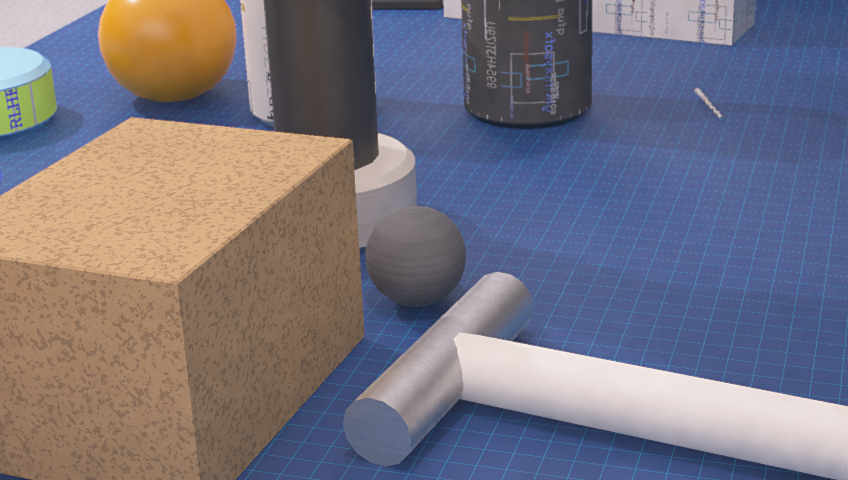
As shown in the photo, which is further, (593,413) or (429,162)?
(429,162)

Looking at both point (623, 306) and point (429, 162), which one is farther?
point (429, 162)

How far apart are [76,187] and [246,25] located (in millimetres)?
315

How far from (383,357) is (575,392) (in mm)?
98

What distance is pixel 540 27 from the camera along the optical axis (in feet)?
2.646

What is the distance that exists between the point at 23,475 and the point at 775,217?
1.220ft

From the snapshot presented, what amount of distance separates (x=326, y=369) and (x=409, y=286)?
2.25 inches

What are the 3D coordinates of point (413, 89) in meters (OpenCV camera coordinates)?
(-0.006, -0.092, 0.907)

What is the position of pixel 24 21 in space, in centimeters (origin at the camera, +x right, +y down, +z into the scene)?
(-100.7, -55.1, 374.1)

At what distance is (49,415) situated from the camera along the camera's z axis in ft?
1.654

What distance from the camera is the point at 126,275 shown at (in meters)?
0.468

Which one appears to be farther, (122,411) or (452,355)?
(452,355)

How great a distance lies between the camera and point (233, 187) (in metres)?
0.532

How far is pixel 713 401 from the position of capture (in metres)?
0.506

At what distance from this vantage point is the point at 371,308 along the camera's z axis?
0.634 metres

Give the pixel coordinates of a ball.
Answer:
[415, 256]

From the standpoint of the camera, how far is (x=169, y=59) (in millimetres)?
861

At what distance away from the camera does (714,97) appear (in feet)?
2.861
